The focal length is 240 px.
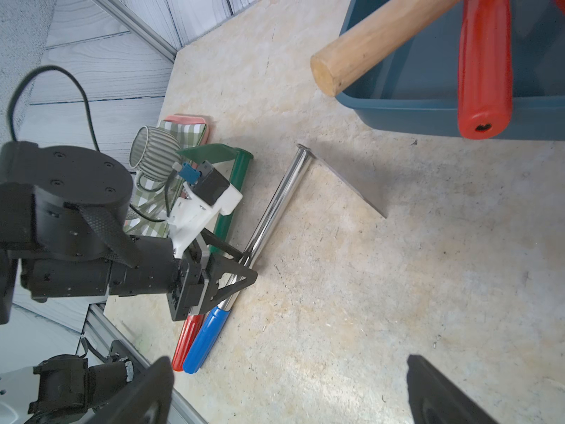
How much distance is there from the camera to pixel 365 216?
26.1cm

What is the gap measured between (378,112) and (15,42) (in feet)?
3.059

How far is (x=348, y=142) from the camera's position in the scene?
11.68 inches

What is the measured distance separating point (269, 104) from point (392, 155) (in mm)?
237

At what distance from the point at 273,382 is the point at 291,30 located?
50.3 centimetres

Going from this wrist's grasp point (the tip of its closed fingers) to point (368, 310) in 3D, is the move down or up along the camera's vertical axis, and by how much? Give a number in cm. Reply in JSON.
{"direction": "down", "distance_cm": 3.8}

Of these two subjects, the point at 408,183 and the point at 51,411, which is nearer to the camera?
the point at 408,183

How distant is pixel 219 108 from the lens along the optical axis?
50.8cm

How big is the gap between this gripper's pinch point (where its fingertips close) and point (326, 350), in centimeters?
18.5

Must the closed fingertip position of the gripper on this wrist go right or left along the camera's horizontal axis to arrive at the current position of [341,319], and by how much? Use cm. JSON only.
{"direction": "right", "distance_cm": 6.0}

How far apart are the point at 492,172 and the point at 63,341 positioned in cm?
92.6

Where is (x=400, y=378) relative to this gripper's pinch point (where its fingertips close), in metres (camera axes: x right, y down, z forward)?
(0.103, 0.085, 0.111)

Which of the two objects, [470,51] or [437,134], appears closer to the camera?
[470,51]

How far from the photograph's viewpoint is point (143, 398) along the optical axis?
72mm

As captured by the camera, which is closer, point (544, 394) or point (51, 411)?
point (544, 394)

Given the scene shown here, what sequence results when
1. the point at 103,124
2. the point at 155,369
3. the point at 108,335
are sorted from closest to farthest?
1. the point at 155,369
2. the point at 108,335
3. the point at 103,124

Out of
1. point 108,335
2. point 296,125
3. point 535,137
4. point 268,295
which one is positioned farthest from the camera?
point 108,335

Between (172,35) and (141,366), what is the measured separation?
0.814m

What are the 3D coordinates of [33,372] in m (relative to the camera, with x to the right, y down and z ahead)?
(-0.364, 0.218, 0.350)

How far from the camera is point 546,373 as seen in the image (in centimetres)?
15.3

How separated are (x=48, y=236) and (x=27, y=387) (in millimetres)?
335

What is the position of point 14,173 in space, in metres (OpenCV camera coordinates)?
(-0.159, -0.021, 0.150)

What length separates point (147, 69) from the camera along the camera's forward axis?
0.729 meters

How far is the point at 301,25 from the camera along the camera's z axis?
408mm

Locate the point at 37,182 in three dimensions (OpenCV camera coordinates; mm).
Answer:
(-150, -17, 153)

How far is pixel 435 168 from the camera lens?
9.02 inches

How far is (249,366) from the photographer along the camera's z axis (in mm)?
306
